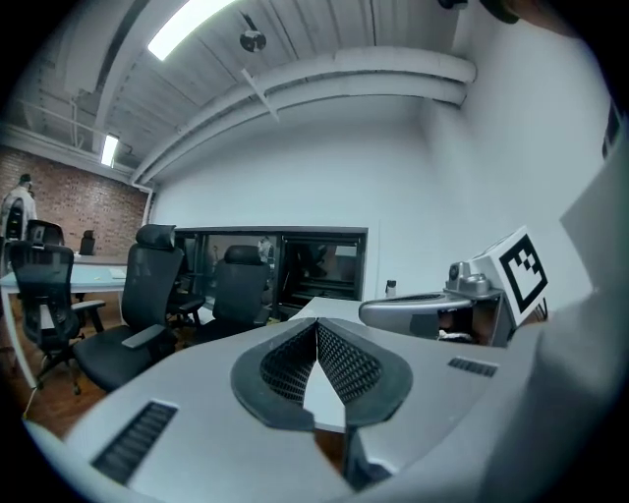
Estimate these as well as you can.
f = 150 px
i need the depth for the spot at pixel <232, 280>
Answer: around 1.23 m
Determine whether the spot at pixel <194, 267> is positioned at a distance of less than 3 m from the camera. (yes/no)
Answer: yes
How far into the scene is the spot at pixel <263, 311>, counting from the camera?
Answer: around 1.03 m
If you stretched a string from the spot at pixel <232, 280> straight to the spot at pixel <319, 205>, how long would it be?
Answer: around 1.05 m
